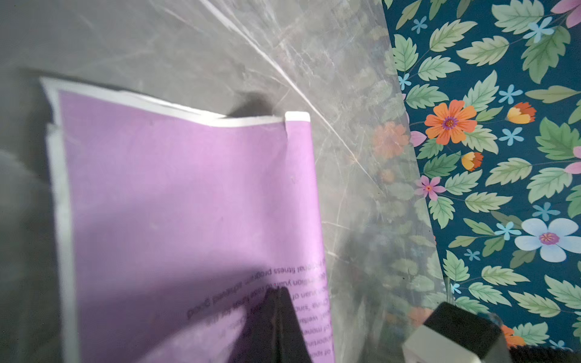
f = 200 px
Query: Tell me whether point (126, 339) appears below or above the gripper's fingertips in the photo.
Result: In the photo, point (126, 339) is below the gripper's fingertips.
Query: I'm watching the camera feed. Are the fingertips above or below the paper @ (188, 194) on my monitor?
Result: The fingertips appear below the paper @ (188, 194) in the photo.
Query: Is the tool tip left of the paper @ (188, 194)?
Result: No.
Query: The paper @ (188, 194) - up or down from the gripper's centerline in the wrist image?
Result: It's up.
